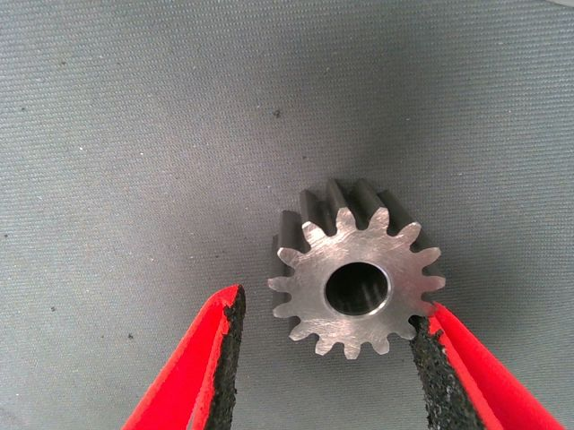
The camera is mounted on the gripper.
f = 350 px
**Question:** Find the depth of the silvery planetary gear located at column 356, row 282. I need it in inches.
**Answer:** 3.6 in

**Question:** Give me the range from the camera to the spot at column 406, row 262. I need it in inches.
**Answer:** 3.1 in

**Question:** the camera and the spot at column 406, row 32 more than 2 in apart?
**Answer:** yes

